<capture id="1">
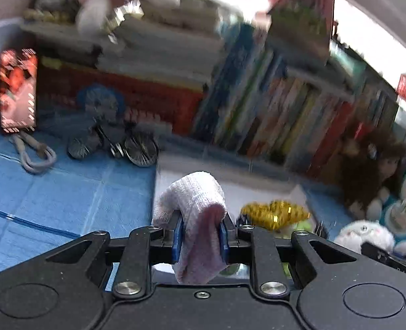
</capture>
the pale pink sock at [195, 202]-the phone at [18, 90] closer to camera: The pale pink sock.
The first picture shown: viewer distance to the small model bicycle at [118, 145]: 16.7 inches.
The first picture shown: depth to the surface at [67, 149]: 15.7 inches.
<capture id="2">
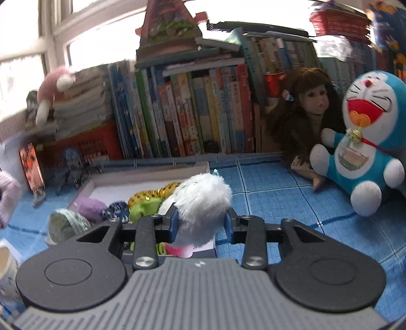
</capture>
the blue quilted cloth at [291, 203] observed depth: 11.8 inches.
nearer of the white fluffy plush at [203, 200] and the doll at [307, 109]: The white fluffy plush.
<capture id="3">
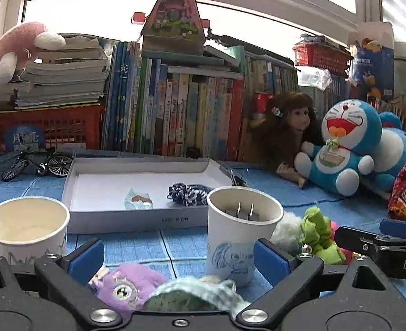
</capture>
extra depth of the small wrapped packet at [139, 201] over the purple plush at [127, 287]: 7.5 inches.
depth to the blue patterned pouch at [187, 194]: 15.6 inches.
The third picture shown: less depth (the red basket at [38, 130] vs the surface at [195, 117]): The red basket at [38, 130].
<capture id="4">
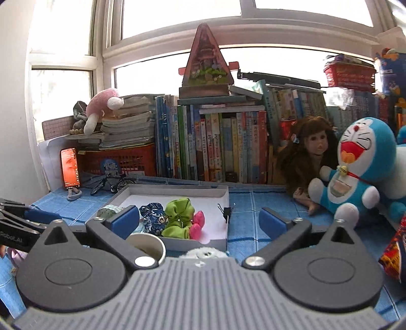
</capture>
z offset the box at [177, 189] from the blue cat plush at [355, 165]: 9.4 inches.
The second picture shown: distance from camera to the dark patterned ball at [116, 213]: 11.1 inches.
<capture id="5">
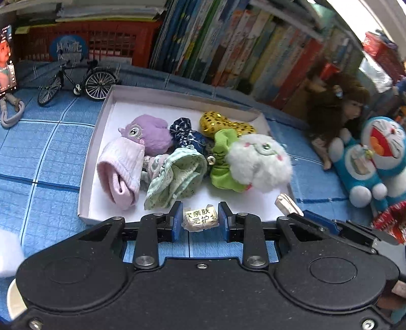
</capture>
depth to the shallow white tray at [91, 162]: 8.5 inches.
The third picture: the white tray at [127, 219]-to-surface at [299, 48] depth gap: 19.6 inches.
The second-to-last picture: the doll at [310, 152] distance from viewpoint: 17.3 inches.
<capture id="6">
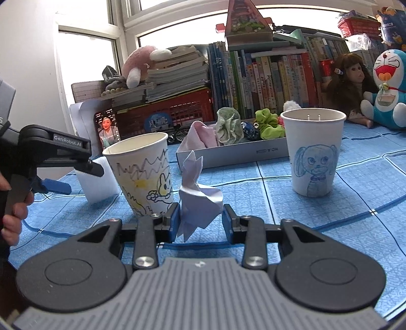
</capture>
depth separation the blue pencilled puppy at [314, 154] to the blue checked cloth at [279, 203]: 1.0 inches.
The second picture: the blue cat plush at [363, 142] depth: 8.9 inches.
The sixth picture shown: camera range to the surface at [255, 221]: 3.5 inches.
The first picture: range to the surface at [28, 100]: 14.6 inches.
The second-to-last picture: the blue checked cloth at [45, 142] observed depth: 8.4 inches.
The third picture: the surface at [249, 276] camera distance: 10.0 inches.
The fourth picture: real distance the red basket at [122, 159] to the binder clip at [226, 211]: 17.1 inches.
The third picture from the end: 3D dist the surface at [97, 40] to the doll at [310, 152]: 41.1 inches.
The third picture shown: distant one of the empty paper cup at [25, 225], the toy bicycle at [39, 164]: The toy bicycle.
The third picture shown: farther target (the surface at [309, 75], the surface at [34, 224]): The surface at [309, 75].
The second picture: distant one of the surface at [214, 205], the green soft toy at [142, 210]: The green soft toy at [142, 210].
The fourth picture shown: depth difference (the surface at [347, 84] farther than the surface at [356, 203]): 7.7 inches.
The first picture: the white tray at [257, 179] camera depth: 19.3 inches.
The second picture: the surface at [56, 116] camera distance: 16.9 inches.
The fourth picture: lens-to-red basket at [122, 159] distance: 25.0 inches.
